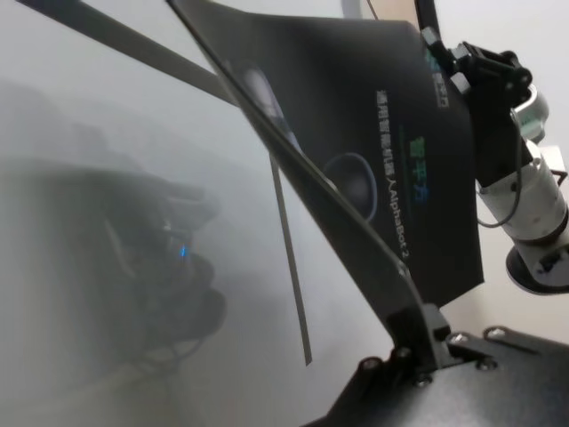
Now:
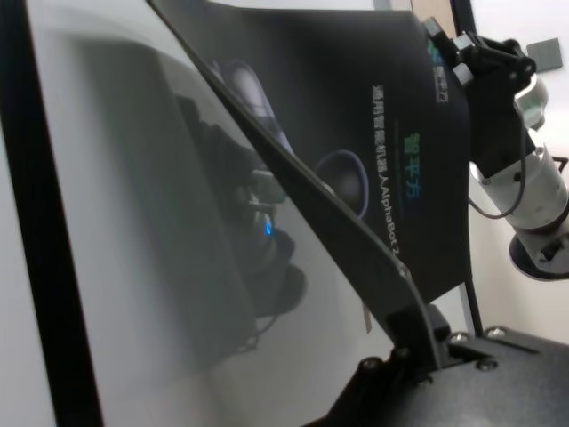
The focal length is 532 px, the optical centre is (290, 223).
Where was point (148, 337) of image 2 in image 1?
[22, 359]
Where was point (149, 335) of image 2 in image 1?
[23, 357]
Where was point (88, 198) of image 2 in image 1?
out of view
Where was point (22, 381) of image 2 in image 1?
out of view
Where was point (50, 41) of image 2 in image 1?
out of view
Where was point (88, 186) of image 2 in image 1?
out of view
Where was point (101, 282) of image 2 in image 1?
out of view
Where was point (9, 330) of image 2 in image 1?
out of view
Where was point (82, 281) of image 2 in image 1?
out of view
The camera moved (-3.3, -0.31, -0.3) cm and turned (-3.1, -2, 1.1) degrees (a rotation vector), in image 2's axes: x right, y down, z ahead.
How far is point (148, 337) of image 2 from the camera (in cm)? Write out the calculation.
Match in image 1: (22, 359)
Lens distortion: small
Without the rotation = (22, 359) rotated by (3.1, 2, -1.1) degrees = (50, 332)
Disparity in x = 50 - 148 = -98 px
Pixels from centre = 50 - 290 = -240 px
Depth = (focal length × move right - pixels from centre × move ahead) / disparity = (532 × (-3.3) - (-240) × (-0.3)) / (-98) = (-1755.6 - 72) / (-98) = -1827.6 / (-98) = 18.6 cm
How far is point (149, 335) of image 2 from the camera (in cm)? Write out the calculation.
Match in image 1: (23, 357)
Lens distortion: small
Without the rotation = (23, 357) rotated by (3.1, 2, -1.1) degrees = (51, 330)
Disparity in x = 51 - 149 = -98 px
Pixels from centre = 51 - 290 = -239 px
Depth = (focal length × move right - pixels from centre × move ahead) / disparity = (532 × (-3.3) - (-239) × (-0.3)) / (-98) = (-1755.6 - 71.7) / (-98) = -1827.3 / (-98) = 18.6 cm
